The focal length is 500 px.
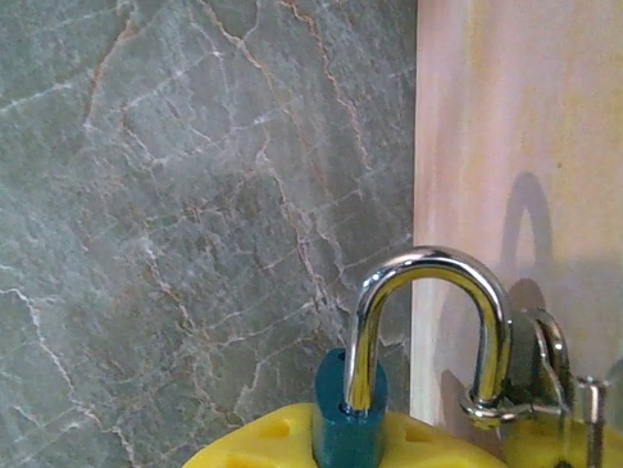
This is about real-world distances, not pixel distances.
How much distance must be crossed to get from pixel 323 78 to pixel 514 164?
55 mm

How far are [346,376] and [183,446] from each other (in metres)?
0.058

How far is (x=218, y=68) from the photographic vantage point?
0.362 feet

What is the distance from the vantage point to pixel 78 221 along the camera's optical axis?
10.6cm

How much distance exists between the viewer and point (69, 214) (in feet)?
0.348

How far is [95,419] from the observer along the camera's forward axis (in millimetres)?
108

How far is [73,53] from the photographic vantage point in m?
0.106

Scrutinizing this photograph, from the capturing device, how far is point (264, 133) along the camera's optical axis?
112 mm

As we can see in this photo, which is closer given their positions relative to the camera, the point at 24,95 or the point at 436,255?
the point at 436,255

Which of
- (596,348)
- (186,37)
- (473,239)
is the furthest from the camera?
(186,37)

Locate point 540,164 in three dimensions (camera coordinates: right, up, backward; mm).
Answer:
(32, 10, -67)

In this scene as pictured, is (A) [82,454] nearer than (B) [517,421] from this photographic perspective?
No

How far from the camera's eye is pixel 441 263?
0.065m

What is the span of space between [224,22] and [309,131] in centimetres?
2.9

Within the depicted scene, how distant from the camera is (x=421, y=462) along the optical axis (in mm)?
70

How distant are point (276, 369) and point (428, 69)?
75 millimetres

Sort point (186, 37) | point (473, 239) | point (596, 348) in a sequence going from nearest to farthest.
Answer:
1. point (596, 348)
2. point (473, 239)
3. point (186, 37)

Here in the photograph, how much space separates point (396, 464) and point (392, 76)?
0.085m

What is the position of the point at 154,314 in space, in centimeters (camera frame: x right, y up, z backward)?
(-3.3, -1.7, -10.9)

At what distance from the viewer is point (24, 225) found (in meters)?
0.105

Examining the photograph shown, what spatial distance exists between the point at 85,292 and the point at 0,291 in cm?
1.5

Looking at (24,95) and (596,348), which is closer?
(596,348)

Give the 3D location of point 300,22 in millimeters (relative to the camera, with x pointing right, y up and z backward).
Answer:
(-2, 47, -113)
